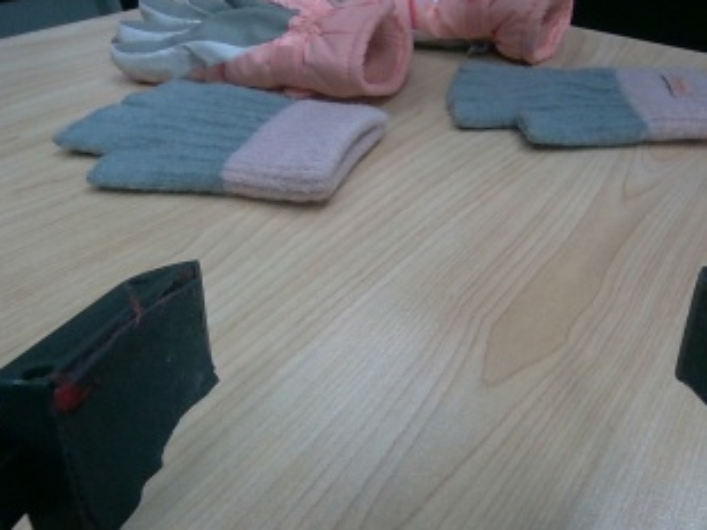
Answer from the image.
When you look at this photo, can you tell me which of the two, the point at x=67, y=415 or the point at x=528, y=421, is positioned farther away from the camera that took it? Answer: point at x=528, y=421
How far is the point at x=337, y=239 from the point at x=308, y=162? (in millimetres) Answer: 40
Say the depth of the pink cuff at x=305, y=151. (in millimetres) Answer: 224
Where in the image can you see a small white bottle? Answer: not found
